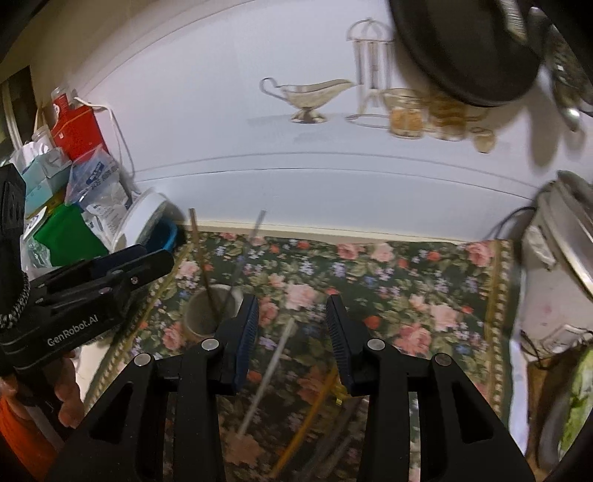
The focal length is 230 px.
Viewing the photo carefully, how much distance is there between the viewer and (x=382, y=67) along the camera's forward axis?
217mm

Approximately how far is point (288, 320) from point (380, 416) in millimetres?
330

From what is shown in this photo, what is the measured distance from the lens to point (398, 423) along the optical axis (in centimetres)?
4.3

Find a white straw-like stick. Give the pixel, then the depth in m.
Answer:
(270, 369), 0.308 m

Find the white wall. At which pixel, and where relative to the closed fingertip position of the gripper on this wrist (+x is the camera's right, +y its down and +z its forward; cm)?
(297, 185), offset (1.3, -14.3, 26.8)

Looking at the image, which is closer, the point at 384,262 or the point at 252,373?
the point at 252,373

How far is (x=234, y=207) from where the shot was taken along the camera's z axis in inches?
18.61

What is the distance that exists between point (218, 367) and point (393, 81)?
0.350 meters

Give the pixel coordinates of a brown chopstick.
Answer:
[201, 259]

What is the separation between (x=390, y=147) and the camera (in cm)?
30.1

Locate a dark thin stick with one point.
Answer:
(244, 256)

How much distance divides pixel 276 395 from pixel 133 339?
30.9cm

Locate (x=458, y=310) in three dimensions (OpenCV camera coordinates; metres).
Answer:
(0.305, 0.118, 0.318)

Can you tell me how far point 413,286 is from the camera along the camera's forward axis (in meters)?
0.372

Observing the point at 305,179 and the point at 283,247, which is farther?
the point at 283,247

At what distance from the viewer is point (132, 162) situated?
1.453 ft

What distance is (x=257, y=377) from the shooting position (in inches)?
11.88

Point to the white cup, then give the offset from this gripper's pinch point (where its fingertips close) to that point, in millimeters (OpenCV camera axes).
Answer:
(209, 316), offset (-126, 75, 200)

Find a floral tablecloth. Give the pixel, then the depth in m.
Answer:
(408, 288), 0.372 m

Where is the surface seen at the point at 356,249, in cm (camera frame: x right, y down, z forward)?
(13.1, 0.8, 43.5)

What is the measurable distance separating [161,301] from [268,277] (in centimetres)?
23.9

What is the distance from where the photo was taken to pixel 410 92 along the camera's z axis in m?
0.231

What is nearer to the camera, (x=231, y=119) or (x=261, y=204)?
(x=231, y=119)
